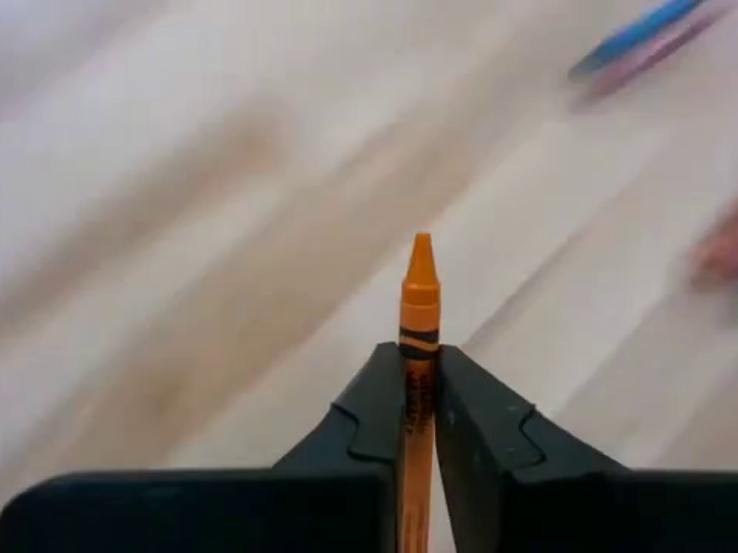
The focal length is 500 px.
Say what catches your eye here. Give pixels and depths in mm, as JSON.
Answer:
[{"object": "orange crayon", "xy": [417, 331], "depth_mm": 97}]

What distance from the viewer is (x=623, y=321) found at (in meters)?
0.208

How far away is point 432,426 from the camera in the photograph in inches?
3.73

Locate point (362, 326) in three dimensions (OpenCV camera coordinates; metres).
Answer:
(-0.003, 0.019, 0.191)

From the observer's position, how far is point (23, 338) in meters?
0.172

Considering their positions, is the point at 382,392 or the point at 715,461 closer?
the point at 382,392

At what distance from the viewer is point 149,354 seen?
178mm

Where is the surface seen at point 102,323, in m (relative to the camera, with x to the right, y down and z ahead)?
(-0.095, 0.017, 0.177)

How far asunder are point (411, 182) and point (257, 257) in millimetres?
68

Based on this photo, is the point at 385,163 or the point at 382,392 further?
the point at 385,163

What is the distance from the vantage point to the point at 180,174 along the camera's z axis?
0.188 metres

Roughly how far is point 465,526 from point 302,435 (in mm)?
116

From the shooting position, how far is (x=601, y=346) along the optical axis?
0.205m

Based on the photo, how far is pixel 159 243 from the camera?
18.4cm

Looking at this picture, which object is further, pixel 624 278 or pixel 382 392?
pixel 624 278

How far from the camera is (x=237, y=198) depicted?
191 millimetres

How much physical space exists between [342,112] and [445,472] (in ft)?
0.509

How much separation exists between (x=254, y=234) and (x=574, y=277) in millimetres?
132
